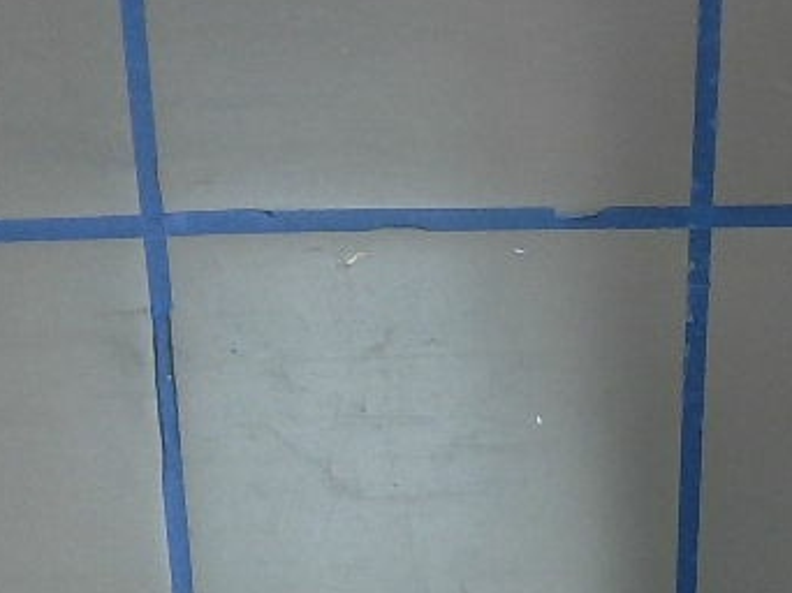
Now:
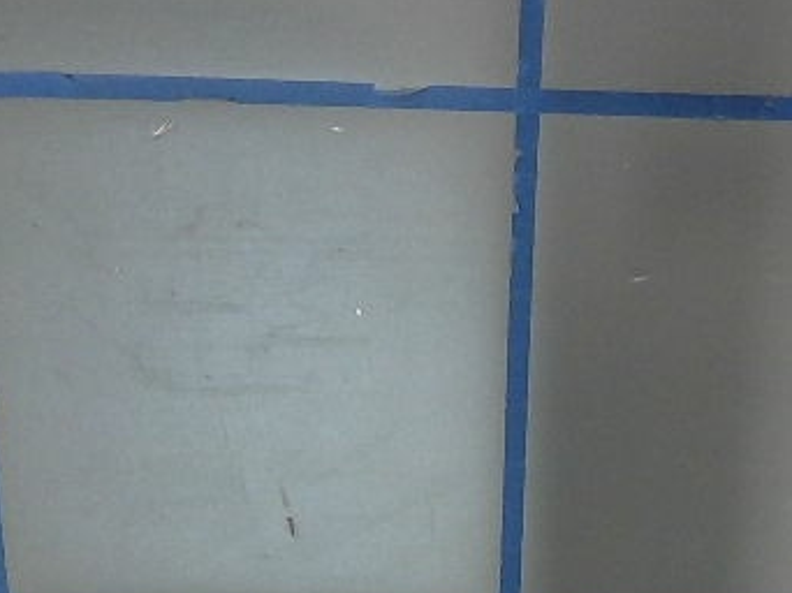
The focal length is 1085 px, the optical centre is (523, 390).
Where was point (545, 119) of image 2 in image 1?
[717, 233]
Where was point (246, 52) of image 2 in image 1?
[434, 183]
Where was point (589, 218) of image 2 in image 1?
[759, 325]
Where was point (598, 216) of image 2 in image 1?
[768, 322]
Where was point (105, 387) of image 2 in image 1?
[298, 499]
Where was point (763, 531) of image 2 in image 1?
out of view
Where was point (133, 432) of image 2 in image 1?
[324, 539]
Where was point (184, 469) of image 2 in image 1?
[372, 572]
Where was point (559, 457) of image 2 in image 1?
[731, 550]
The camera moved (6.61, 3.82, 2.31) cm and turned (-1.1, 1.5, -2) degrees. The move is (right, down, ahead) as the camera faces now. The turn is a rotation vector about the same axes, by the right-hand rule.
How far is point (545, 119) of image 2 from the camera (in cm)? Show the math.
Same point in image 1: (717, 233)
Lens distortion: small
Without the rotation = (717, 233) rotated by (1.1, -1.5, 2) degrees = (694, 219)
Shift in x = 694 - 545 = 149 px
Pixels from centre = 694 - 523 = 171 px
Depth = (focal length * move right - pixels from centre * move ahead) / shift = (1085 * 6.61 - 171 * 2.31) / 149 = (7171.85 - 395.01) / 149 = 6776.84 / 149 = 45.5 cm
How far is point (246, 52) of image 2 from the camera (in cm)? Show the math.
Same point in image 1: (434, 183)
Lens distortion: small
Without the rotation = (434, 183) rotated by (1.1, -1.5, 2) degrees = (413, 157)
Shift in x = 413 - 246 = 167 px
Pixels from centre = 413 - 523 = -110 px
Depth = (focal length * move right - pixels from centre * move ahead) / shift = (1085 * 6.61 - (-110) * 2.31) / 167 = (7171.85 - (-254.1)) / 167 = 7425.95 / 167 = 44.5 cm
